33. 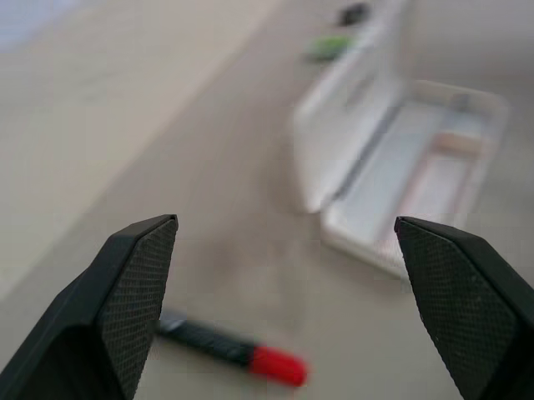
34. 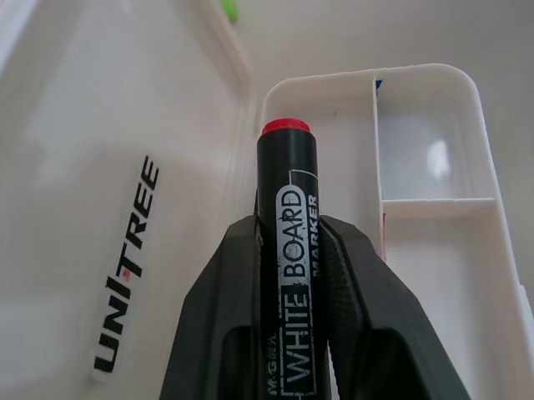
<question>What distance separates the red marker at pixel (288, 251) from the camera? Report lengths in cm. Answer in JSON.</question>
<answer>{"answer_cm": 8.4}</answer>
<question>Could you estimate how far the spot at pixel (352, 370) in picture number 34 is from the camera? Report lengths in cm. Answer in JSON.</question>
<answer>{"answer_cm": 6.3}</answer>
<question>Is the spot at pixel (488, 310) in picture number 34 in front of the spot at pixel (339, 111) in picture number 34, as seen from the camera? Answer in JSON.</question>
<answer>{"answer": true}</answer>
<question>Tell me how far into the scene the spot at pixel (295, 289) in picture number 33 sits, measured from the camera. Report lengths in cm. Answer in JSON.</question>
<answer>{"answer_cm": 22.8}</answer>
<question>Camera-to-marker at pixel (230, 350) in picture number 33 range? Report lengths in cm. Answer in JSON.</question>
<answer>{"answer_cm": 20.5}</answer>
